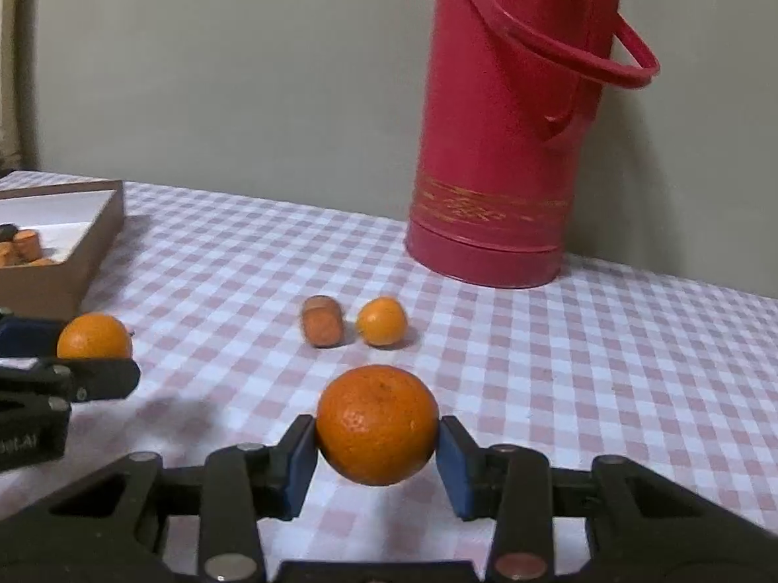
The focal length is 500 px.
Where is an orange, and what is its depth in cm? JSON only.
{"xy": [376, 414], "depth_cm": 13.4}
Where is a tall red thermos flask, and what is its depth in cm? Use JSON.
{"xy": [560, 5], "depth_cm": 30.3}
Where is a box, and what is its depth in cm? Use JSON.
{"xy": [20, 289], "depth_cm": 28.7}
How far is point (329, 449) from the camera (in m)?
0.136
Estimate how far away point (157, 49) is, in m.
0.555
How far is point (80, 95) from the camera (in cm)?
61.6
